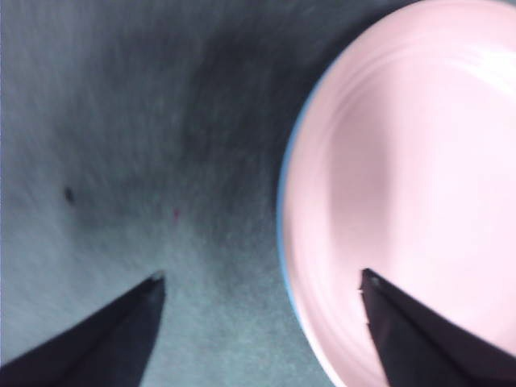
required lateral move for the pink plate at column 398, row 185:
Right
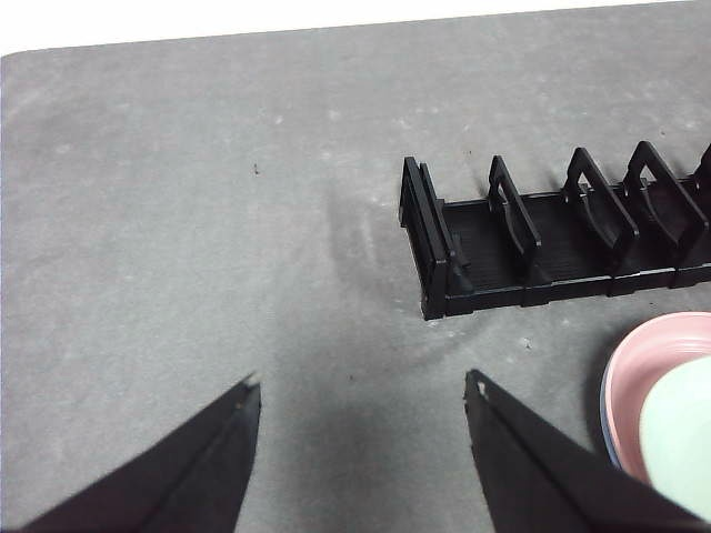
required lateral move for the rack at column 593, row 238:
Right
